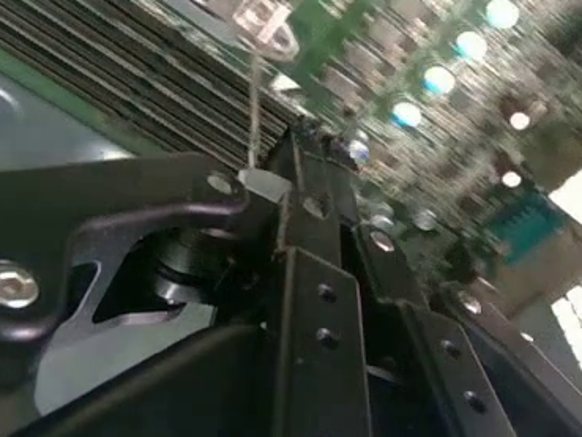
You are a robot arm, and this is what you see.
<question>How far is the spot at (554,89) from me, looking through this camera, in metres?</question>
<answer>About 0.21 m</answer>
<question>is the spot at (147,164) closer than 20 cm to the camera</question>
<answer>Yes</answer>
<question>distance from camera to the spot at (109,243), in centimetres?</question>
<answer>About 9 cm</answer>
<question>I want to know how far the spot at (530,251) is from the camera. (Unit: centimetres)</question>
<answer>About 23 cm</answer>
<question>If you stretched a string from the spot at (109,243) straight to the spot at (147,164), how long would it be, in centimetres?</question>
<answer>About 2 cm</answer>
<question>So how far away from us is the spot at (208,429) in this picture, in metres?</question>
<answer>About 0.07 m</answer>
